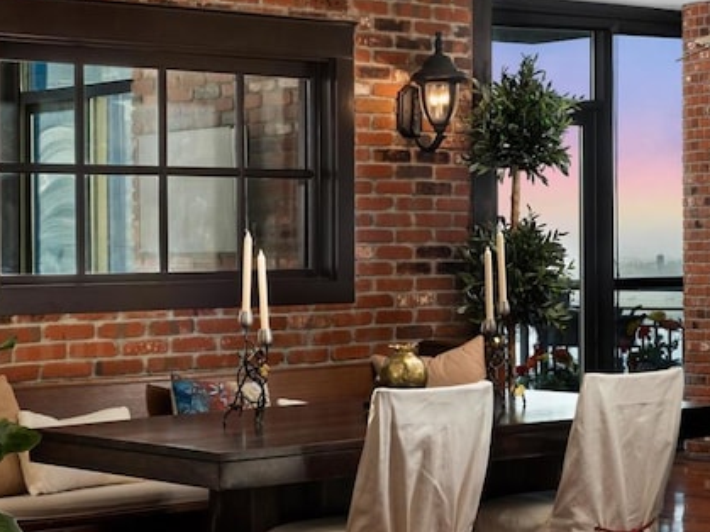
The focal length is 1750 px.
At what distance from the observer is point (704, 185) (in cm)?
1080

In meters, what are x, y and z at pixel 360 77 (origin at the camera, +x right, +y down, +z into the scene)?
(0.02, -0.80, 7.40)

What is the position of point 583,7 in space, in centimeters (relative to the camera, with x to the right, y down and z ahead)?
(141, -160, 1080)

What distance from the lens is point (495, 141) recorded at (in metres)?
7.56

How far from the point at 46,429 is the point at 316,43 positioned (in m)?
2.67

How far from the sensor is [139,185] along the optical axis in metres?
6.87

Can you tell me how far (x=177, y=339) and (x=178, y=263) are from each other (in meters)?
0.33

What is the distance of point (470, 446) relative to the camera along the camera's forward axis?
4892mm

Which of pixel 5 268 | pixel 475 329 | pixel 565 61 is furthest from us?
pixel 565 61

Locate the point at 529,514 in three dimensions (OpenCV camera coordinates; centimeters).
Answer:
(54, 77, 547)

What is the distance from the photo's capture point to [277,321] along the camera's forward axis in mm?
7134

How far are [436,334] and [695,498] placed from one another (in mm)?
2254

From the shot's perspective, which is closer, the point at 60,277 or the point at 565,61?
the point at 60,277

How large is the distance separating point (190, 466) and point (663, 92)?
23.8ft

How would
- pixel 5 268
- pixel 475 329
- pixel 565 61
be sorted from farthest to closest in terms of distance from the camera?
pixel 565 61 > pixel 475 329 > pixel 5 268

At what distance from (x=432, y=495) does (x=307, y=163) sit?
277 cm

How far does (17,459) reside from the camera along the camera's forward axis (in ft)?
19.7

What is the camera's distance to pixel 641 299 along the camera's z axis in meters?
11.2

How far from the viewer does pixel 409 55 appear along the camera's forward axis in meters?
7.57

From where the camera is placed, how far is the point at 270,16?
7.09 metres

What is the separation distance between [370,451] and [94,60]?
2.63 meters

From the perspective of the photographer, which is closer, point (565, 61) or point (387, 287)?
point (387, 287)
